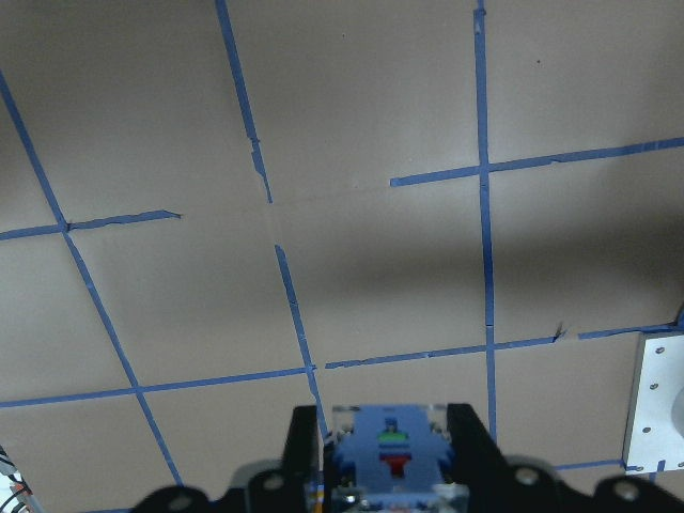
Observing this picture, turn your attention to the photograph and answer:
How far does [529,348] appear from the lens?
0.64 meters

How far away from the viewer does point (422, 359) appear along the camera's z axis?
2.127 ft

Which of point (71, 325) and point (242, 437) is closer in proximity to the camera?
point (71, 325)

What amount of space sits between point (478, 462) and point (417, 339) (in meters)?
0.52

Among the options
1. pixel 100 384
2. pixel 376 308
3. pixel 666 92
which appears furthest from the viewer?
pixel 100 384

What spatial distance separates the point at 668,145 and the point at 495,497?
1.790 feet

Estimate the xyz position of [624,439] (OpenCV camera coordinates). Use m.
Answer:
(0.402, 0.271, 0.714)

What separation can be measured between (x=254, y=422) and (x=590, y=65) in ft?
1.98

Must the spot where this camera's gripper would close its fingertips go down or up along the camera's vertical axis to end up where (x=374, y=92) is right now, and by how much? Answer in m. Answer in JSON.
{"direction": "up", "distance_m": 0.223}

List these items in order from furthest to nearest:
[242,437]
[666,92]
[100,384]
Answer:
[242,437], [100,384], [666,92]

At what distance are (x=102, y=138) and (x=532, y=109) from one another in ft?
1.48

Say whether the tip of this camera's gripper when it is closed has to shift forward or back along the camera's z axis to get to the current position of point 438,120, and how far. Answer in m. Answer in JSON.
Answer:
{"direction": "forward", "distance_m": 0.352}

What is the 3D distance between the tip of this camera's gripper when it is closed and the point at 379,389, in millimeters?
527

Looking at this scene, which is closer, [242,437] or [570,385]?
[570,385]

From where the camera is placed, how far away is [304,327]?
0.63 metres

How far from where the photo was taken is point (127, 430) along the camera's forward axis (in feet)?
2.31

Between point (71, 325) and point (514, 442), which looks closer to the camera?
point (71, 325)

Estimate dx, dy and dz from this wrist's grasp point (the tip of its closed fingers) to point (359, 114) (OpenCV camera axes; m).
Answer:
(0.001, -0.203, 0.350)

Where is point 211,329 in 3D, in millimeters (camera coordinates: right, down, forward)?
(-174, 97, 628)

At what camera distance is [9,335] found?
631 mm

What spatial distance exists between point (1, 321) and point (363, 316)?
0.46 meters

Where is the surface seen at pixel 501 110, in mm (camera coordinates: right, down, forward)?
(158, -147, 508)

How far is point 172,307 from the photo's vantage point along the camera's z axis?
2.011ft

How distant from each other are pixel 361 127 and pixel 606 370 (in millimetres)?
459

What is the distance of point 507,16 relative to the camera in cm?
46.9

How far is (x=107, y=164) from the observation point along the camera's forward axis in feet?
1.75

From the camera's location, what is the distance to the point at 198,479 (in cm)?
75.0
